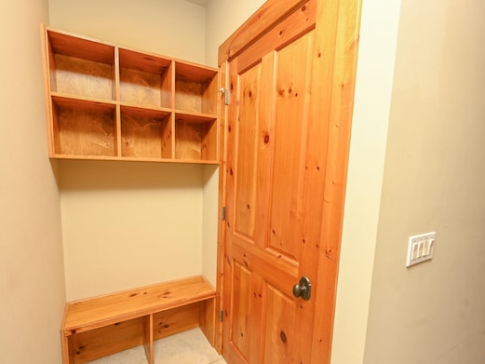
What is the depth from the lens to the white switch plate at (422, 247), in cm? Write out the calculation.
Edges: (435, 232), (406, 267)
True span across the line of sight ≈ 17.2 cm
Apparent span = √((435 - 406)² + (267 - 232)²) = 45 px
Focal length ≈ 230 px
Distance = focal length · true span / apparent span = 230 · 17.2 / 45 = 87.9 cm
